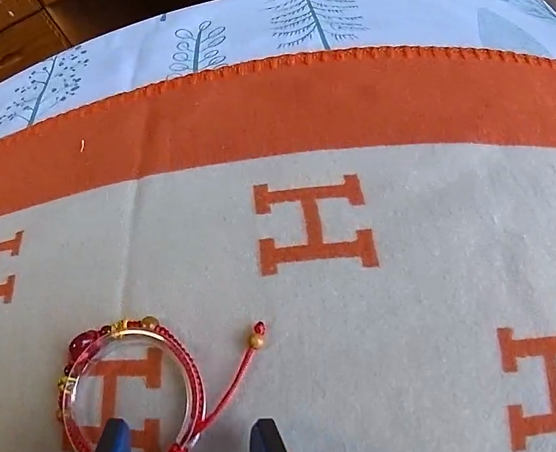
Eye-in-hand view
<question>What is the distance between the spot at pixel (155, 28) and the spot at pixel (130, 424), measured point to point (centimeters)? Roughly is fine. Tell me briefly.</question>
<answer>About 28 cm, straight-line.</answer>
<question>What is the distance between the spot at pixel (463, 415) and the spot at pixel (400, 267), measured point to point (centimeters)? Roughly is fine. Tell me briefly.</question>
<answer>About 6 cm, straight-line.</answer>
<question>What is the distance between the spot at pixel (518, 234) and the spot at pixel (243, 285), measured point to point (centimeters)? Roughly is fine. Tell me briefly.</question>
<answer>About 12 cm, straight-line.</answer>
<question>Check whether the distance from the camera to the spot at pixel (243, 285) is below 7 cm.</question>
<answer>no</answer>
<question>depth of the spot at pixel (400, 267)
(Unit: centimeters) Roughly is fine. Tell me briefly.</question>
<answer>Estimated at 15 cm.</answer>
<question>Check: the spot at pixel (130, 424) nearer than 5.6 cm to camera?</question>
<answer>no</answer>
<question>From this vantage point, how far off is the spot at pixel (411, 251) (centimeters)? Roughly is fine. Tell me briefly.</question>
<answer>15 cm.</answer>
